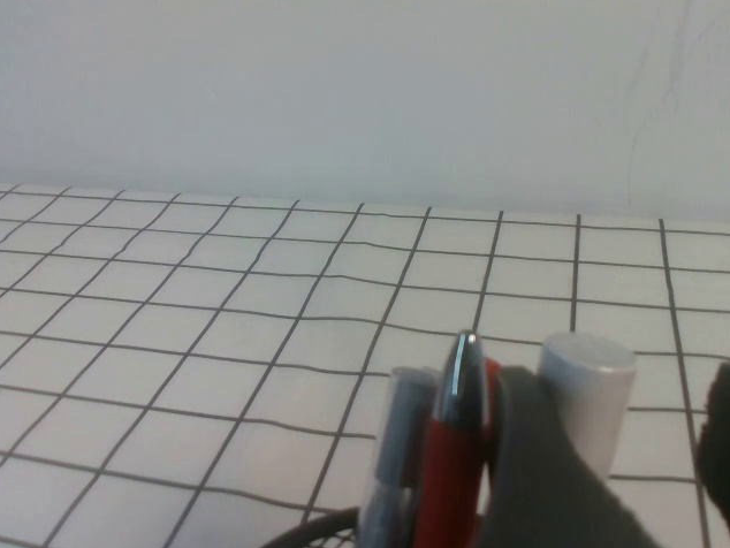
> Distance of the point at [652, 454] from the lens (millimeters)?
291mm
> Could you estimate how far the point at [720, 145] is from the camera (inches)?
16.8in
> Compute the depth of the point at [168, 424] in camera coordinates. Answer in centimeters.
33.6cm
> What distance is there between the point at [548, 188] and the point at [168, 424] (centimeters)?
29.1cm
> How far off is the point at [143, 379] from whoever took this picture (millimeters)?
369mm
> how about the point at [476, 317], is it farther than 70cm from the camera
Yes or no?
no
